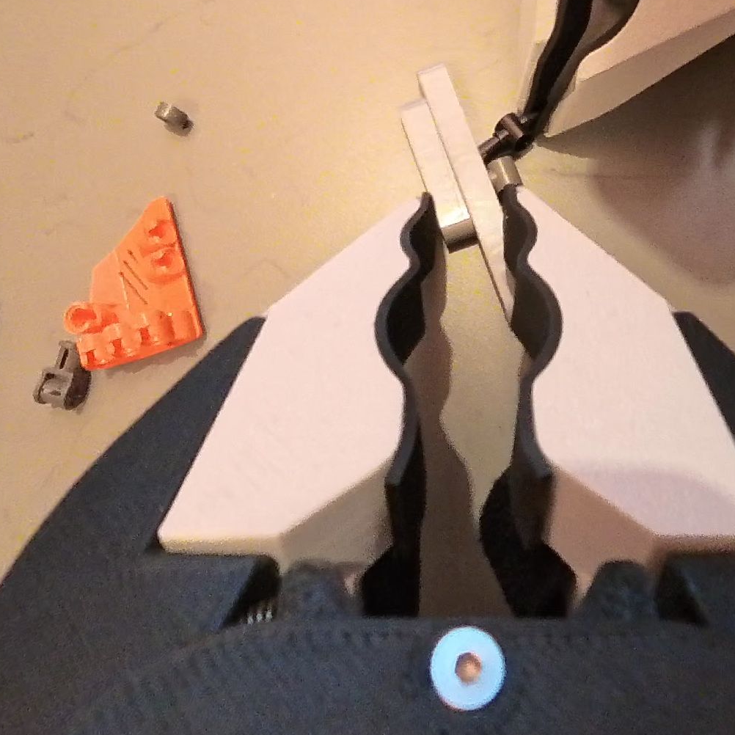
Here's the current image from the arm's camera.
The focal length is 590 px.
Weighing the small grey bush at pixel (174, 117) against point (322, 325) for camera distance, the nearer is point (322, 325).
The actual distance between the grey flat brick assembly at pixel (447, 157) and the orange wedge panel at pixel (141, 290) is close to 0.086 metres.
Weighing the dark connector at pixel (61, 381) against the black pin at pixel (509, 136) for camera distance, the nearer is the black pin.
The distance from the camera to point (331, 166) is 0.156 metres.
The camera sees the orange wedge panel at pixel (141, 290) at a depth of 0.164 metres.
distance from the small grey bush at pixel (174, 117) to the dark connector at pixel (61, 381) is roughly 0.071 metres
